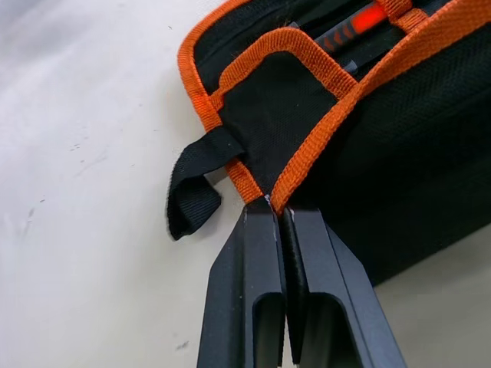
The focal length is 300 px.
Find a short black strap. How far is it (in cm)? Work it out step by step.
Position in the image: (193, 201)
Opposite edges: (173, 237), (223, 126)
Size in the image = √((223 - 173)² + (237 - 126)²) = 122 px
Actual size ≈ 5.4 cm
Distance = focal length × actual size / size in the image = 300 × 5.4 / 122 = 13.3 cm
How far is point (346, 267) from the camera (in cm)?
6.4
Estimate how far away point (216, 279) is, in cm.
6.4
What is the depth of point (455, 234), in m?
0.092
